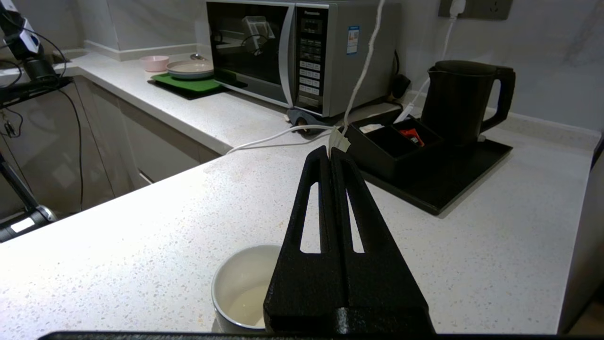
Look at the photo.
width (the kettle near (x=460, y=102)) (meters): 0.17
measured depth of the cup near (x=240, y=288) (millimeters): 286
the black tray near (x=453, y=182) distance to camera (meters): 0.56
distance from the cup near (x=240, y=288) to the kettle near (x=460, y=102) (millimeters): 540
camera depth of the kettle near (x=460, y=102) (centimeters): 60
